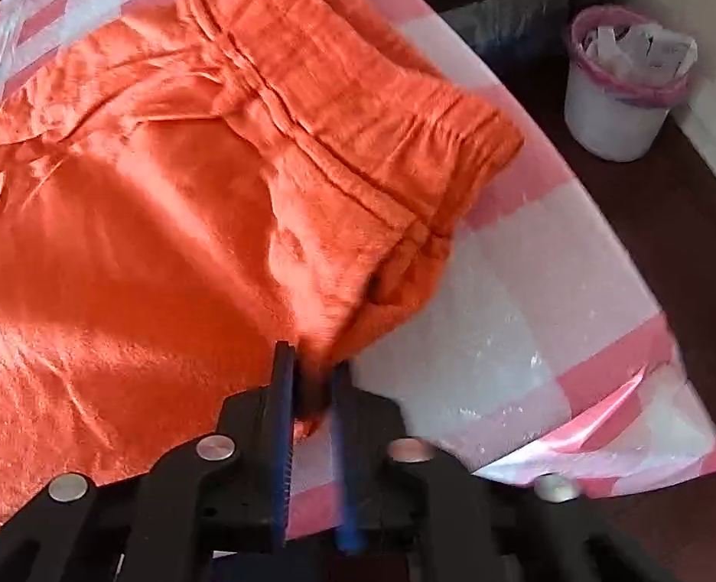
Roughly how far is the red-and-white checked cloth at [522, 317] from the spot at [201, 277] in the actual scene? Answer: 10.2 centimeters
Roughly how far is the spot at [307, 463] from the spot at [330, 204] in the actual scene? Answer: 7.8 centimeters
Roughly how far is the spot at [543, 19] from the spot at [421, 21] in the actual scene? Answer: 68.7 centimeters
Roughly how far is the spot at [115, 86] from the spot at [218, 350] in the actual scene? Answer: 13.8 centimeters
Can you tell me whether the spot at [218, 350] or the spot at [421, 21] is closer to the camera? Answer: The spot at [218, 350]
